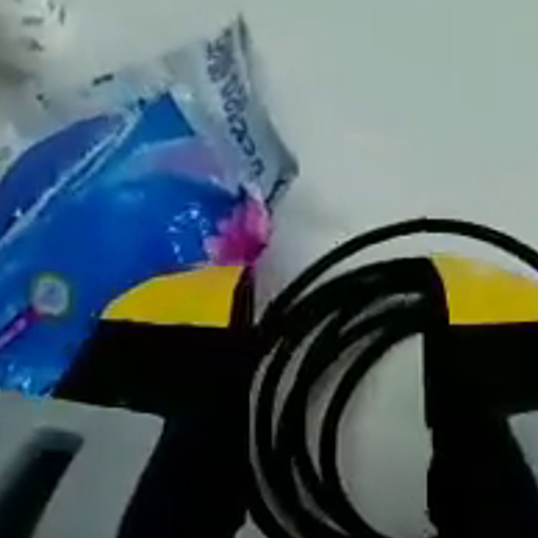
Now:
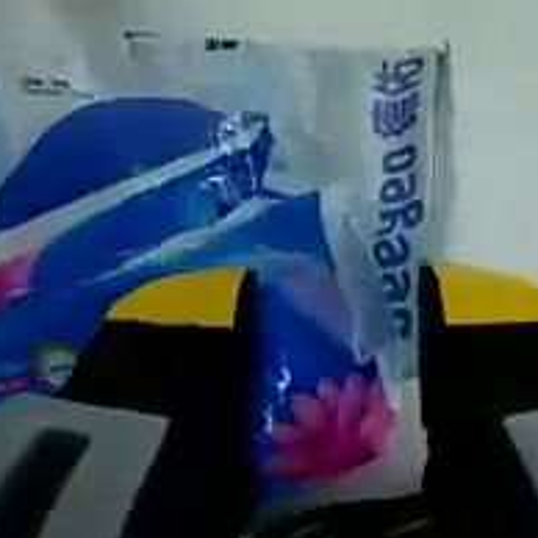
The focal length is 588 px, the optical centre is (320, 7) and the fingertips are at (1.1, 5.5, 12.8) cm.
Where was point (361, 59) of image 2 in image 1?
[195, 46]
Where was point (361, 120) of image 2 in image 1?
[203, 79]
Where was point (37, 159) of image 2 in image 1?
[1, 195]
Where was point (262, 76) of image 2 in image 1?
[135, 82]
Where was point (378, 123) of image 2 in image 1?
[213, 75]
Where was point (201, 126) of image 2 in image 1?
[107, 126]
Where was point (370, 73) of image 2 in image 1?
[202, 51]
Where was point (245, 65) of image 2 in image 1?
[122, 82]
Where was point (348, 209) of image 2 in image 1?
[215, 142]
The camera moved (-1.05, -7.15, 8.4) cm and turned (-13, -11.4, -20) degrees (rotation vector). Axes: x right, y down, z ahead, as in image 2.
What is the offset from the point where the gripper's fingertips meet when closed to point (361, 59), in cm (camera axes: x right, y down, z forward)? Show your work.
Same point in image 1: (195, 46)
Lens distortion: small
Corrected for the turn = (195, 46) rotated by (13, 11.4, 20) degrees = (328, -110)
Parallax in y = -110 − 59 = -169 px
Pixels from centre = -110 − 7 = -117 px
Depth = (focal length × move down − pixels from centre × move ahead) / parallax = (588 × (-7.15) − (-117) × 8.4) / (-169) = (-4204.2 − (-982.8)) / (-169) = -3221.4 / (-169) = 19.1 cm
Right of the camera = (x − centre x) × depth / focal length = (361 − 320) × 19.1 / 588 = 1.3 cm
Down from the camera = (y − centre y) × depth / focal length = (59 − 7) × 19.1 / 588 = 1.7 cm
Offset = (right, down, depth) − fingertips = (1.3, 1.7, 19.1) − (1.1, 5.5, 12.8) = (0.2, -3.8, 6.3) cm
Between the fingers? no
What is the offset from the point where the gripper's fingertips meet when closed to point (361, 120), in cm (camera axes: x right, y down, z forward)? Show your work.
Same point in image 1: (203, 79)
Lens distortion: small
Corrected for the turn = (203, 79) rotated by (13, 11.4, 20) degrees = (325, -76)
Parallax in y = -76 − 120 = -196 px
Pixels from centre = -76 − 7 = -83 px
Depth = (focal length × move down − pixels from centre × move ahead) / parallax = (588 × (-7.15) − (-83) × 8.4) / (-196) = (-4204.2 − (-697.2)) / (-196) = -3507 / (-196) = 17.9 cm
Right of the camera = (x − centre x) × depth / focal length = (361 − 320) × 17.9 / 588 = 1.2 cm
Down from the camera = (y − centre y) × depth / focal length = (120 − 7) × 17.9 / 588 = 3.4 cm
Offset = (right, down, depth) − fingertips = (1.2, 3.4, 17.9) − (1.1, 5.5, 12.8) = (0.1, -2.1, 5.1) cm
Between the fingers? no
